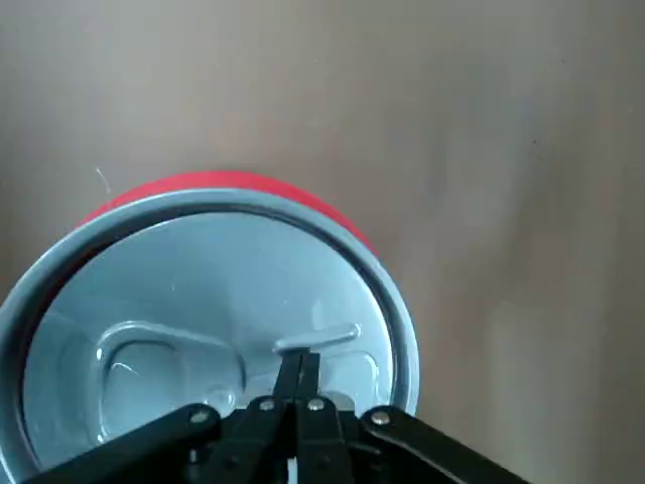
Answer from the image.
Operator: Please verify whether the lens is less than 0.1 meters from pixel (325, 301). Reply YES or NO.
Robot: NO
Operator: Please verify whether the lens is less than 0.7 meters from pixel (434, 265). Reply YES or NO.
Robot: YES
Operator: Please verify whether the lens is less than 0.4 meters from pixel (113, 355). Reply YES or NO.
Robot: YES
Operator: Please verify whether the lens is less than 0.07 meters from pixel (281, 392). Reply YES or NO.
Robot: NO
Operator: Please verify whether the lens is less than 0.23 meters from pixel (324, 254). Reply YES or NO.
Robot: YES
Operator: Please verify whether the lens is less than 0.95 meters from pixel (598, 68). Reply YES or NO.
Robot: YES
